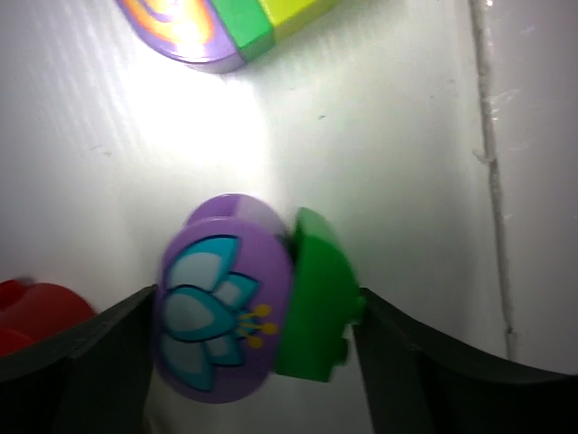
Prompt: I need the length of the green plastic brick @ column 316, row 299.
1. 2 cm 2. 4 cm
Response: 2

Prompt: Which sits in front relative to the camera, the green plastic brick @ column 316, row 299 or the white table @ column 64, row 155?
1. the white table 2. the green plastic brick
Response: 2

